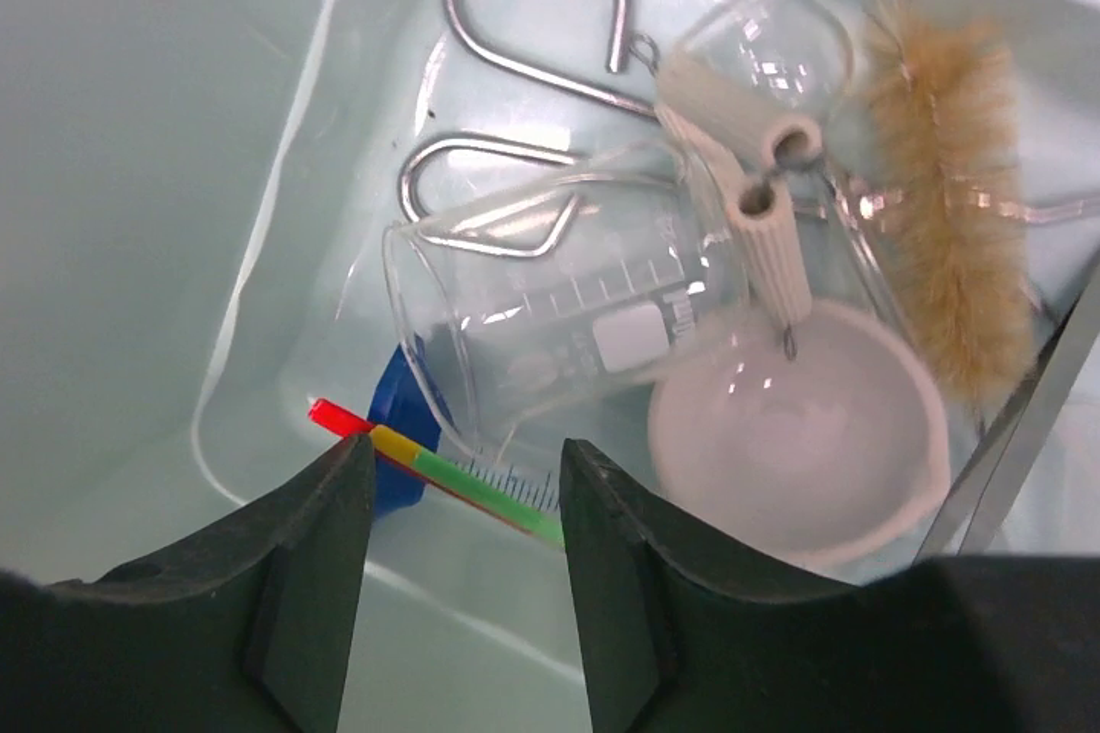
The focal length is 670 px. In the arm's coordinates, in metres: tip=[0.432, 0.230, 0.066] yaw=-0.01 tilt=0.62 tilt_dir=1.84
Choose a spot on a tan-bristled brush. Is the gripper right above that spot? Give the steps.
Tan-bristled brush: pixel (938, 98)
Spot straight below the gripper: (501, 377)
Offset right in the picture ≈ 0.103 m
Offset up in the picture ≈ 0.076 m
Picture right, in the arm's axes = (cos(yaw), sin(yaw)) = (cos(-0.01), sin(-0.01)) = (1.000, -0.010)
Picture up, in the arm's axes = (-sin(yaw), cos(yaw)) = (0.010, 1.000)
Move = offset right × picture right + offset up × picture up = 0.103 × (1.000, -0.010) + 0.076 × (0.010, 1.000) = (0.104, 0.075) m
Goal = tip + move = (0.432, 0.230) + (0.104, 0.075) = (0.536, 0.305) m
Distance to move = √(0.104² + 0.075²) = 0.128 m
Lined up (within 0.02 m)? 0.128 ≥ 0.02, so no
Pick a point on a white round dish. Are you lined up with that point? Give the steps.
White round dish: pixel (799, 449)
Spot straight below the gripper: (501, 377)
Offset right in the picture ≈ 0.085 m
Offset up in the picture ≈ -0.016 m
Picture right, in the arm's axes = (cos(yaw), sin(yaw)) = (cos(-0.01), sin(-0.01)) = (1.000, -0.010)
Picture up, in the arm's axes = (-sin(yaw), cos(yaw)) = (0.010, 1.000)
Move = offset right × picture right + offset up × picture up = 0.085 × (1.000, -0.010) + (-0.016) × (0.010, 1.000) = (0.085, -0.017) m
Goal = tip + move = (0.432, 0.230) + (0.085, -0.017) = (0.517, 0.213) m
Distance to move = √(0.085² + (-0.017)²) = 0.087 m
Lined up (within 0.02 m)? 0.087 ≥ 0.02, so no
